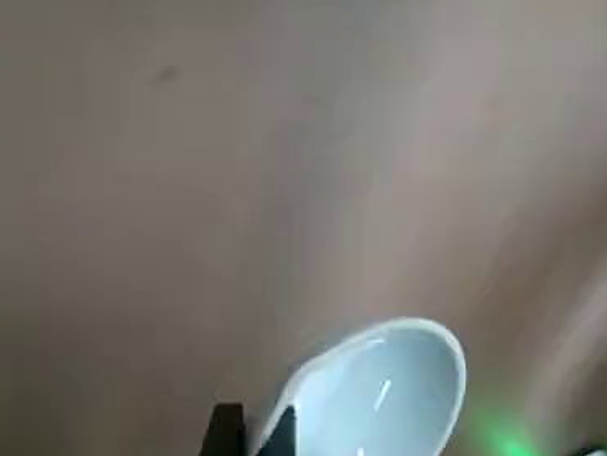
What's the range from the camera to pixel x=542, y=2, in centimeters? About 44.9 cm from the camera.
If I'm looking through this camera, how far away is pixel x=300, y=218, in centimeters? That's 43.6 cm.
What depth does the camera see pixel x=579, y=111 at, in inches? Estimated at 21.0 in.
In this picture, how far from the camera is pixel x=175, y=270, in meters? Around 0.404 m.
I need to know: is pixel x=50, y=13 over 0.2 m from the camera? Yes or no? yes
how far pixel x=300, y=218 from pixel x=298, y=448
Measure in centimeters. My estimate is 29.1 cm.
